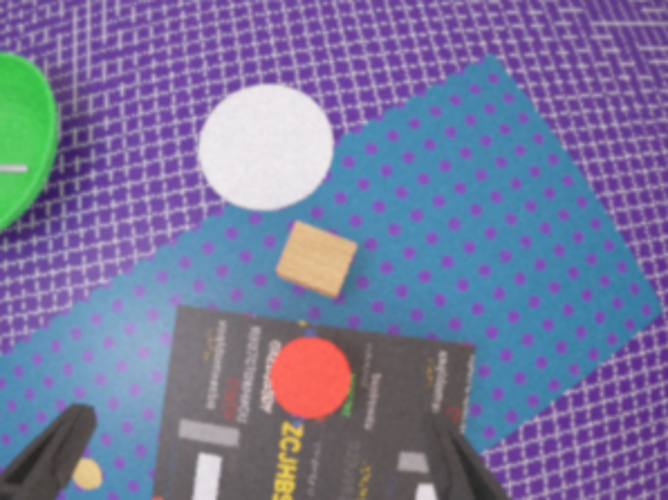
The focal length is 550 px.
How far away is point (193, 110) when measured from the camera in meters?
0.36

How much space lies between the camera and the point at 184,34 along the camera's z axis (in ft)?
1.24

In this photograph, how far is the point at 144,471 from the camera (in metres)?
0.32

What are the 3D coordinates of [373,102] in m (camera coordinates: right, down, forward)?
(0.027, -0.101, 0.368)

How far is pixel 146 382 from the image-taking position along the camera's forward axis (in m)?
0.33

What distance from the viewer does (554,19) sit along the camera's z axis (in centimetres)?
38.6

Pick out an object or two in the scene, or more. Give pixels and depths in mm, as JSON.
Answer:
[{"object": "coin", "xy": [88, 474], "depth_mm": 316}, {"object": "block", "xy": [314, 258], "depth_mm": 320}, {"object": "coaster", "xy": [265, 146], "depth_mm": 356}, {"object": "book", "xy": [297, 458], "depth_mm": 306}, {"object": "plug", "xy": [5, 169], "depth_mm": 345}, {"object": "cylinder", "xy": [310, 377], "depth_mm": 282}]

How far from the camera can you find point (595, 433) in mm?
329

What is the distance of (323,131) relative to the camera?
35.8 cm

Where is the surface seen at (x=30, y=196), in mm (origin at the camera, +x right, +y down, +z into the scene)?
(-191, -36, 311)

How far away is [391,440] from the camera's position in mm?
309
